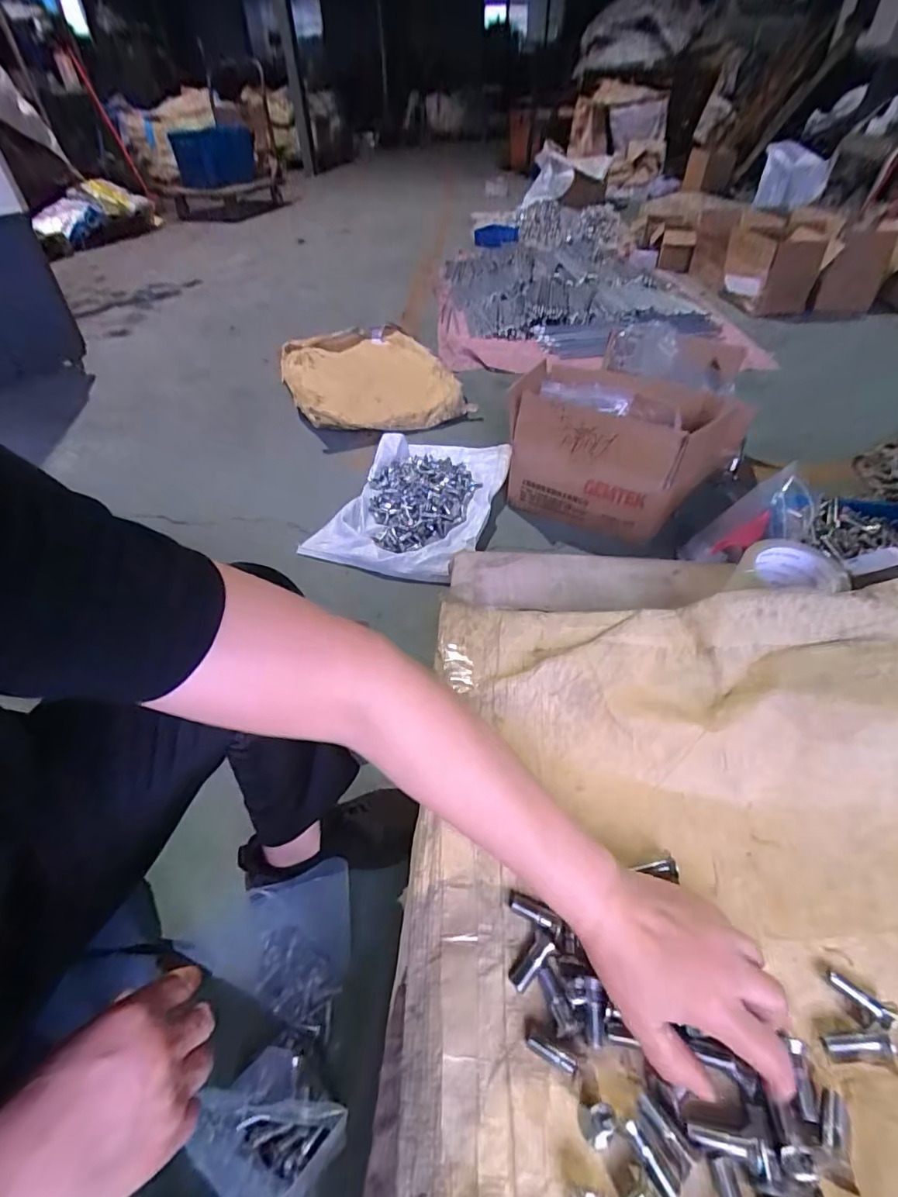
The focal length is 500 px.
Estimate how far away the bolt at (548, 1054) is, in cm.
30.1
